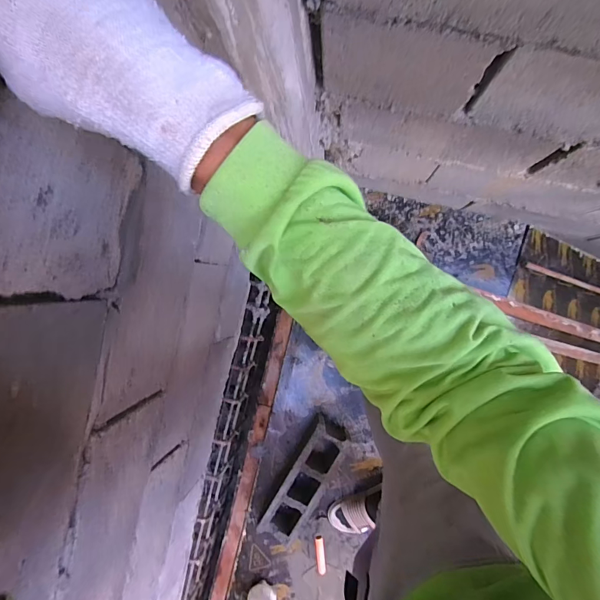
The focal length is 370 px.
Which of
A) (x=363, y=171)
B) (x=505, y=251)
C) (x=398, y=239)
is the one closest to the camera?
(x=398, y=239)

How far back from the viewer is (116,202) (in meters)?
0.41

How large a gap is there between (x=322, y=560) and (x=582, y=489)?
1234mm

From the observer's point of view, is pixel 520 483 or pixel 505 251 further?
pixel 505 251

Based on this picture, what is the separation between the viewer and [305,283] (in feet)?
0.70

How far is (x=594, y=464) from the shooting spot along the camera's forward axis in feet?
0.52

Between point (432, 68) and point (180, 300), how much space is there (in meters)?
0.53

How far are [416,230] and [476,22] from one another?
0.78m

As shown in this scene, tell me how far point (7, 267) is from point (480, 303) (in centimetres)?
35.4

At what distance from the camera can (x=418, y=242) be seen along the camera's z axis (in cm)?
116.3

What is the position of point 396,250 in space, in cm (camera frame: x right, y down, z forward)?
(5.5, -2.8, 21.3)

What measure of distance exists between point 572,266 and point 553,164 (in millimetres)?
735

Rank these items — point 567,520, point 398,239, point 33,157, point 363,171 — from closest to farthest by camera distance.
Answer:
point 567,520 → point 398,239 → point 33,157 → point 363,171

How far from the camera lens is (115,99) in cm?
17.2

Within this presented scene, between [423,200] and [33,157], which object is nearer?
[33,157]

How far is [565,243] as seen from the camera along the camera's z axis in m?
1.24

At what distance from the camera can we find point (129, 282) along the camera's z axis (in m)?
0.47

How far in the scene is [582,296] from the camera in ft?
4.39

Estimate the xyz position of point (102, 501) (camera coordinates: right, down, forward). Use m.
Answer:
(-0.283, 0.289, 0.534)

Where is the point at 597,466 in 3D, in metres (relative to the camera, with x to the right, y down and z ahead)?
(0.125, 0.070, 0.156)

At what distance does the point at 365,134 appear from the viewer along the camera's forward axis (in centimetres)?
79.7

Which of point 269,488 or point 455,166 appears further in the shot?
point 269,488

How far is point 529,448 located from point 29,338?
1.295ft
